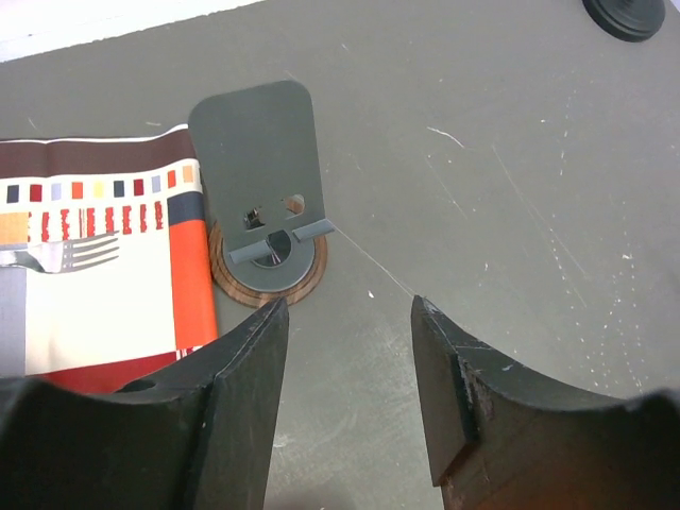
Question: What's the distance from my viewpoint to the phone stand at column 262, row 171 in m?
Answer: 0.239 meters

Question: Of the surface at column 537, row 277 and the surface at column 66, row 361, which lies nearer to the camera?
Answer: The surface at column 66, row 361

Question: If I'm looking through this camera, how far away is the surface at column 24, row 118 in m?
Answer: 0.318 meters

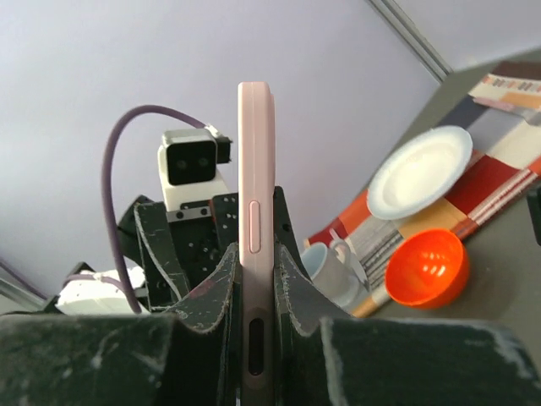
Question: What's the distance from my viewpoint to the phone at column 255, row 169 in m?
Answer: 0.110 meters

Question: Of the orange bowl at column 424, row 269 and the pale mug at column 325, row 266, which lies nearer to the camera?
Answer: The orange bowl

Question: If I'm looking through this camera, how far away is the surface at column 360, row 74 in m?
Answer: 0.794 meters

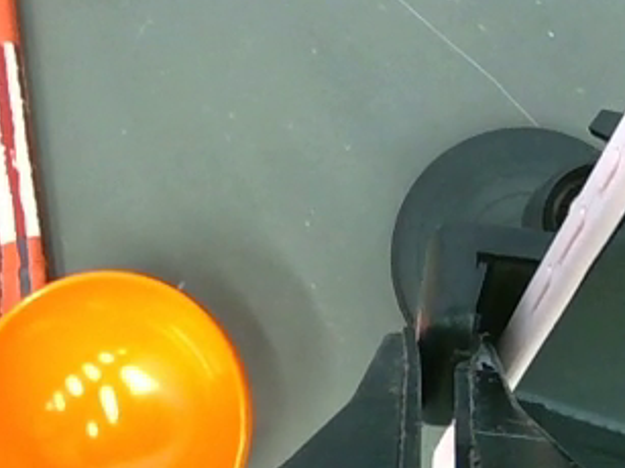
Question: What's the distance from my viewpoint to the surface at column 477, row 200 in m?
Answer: 0.331 meters

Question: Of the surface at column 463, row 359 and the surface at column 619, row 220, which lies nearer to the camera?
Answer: The surface at column 619, row 220

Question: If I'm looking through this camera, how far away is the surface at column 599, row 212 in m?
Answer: 0.102 meters

